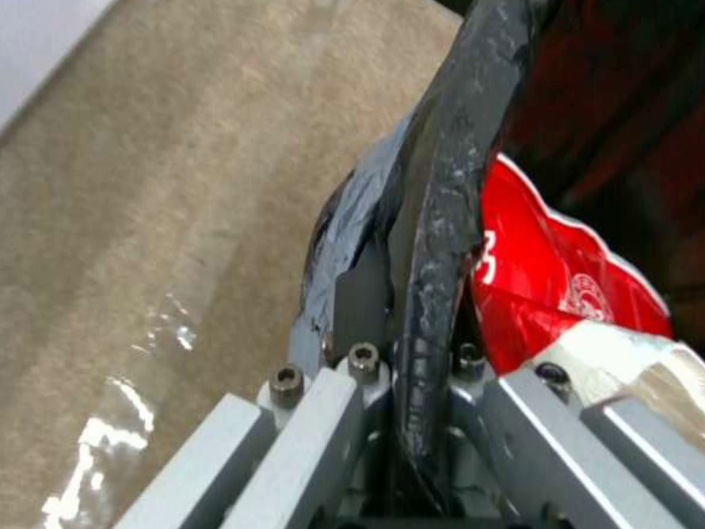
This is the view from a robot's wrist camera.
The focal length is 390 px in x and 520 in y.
From the viewpoint of this photo, the point at x=119, y=213 is 15.4 in away.
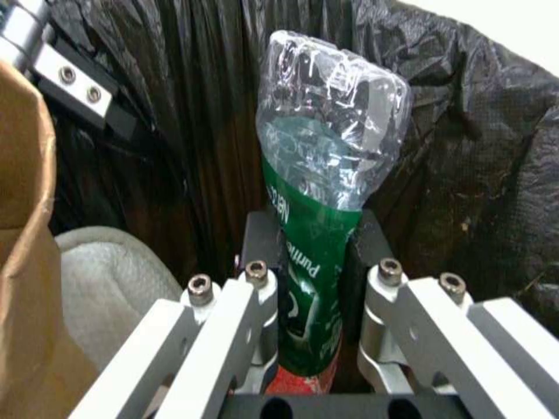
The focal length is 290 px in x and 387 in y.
From the viewpoint of this photo, the point at x=313, y=337 is 4.4 in away.
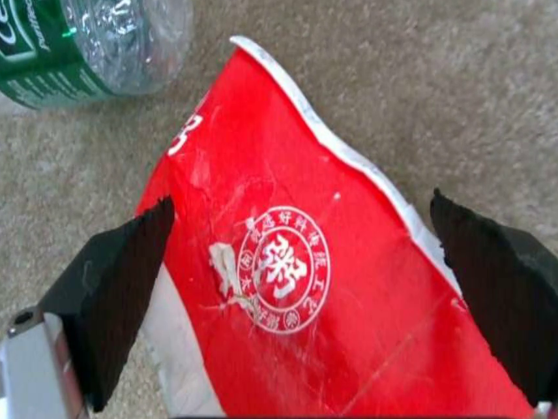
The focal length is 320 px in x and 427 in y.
From the viewpoint of this photo, the point at x=86, y=58 is 5.3 in away.
